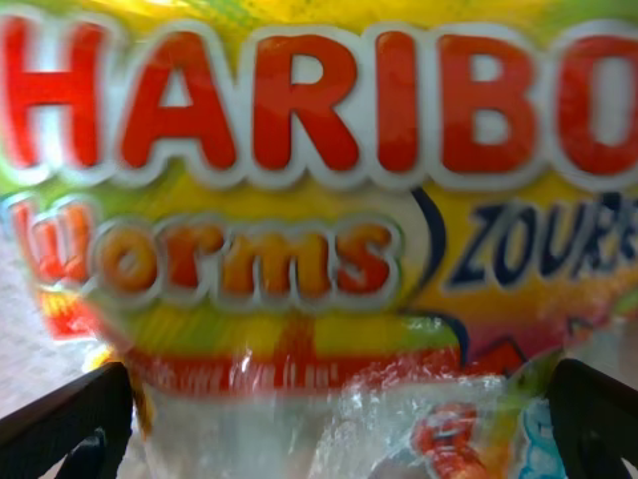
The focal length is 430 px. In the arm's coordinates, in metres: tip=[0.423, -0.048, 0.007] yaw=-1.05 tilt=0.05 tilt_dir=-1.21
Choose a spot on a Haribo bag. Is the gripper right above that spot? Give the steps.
Haribo bag: at (344, 194)
Going straight down, the gripper lands at: (332, 395)
Offset right in the image ≈ 0.002 m
Offset up in the image ≈ 0.048 m
Image right, in the arm's axes = (cos(yaw), sin(yaw)) = (cos(-1.05), sin(-1.05)) = (0.498, -0.867)
Image up, in the arm's axes = (-sin(yaw), cos(yaw)) = (0.867, 0.498)
Move = offset right × image right + offset up × image up = 0.002 × (0.498, -0.867) + 0.048 × (0.867, 0.498) = (0.043, 0.022) m
Goal = tip + move = (0.423, -0.048) + (0.043, 0.022) = (0.466, -0.026) m
Distance to move = √(0.043² + 0.022²) = 0.048 m
Lined up (within 0.02 m)? 0.048 ≥ 0.02, so no
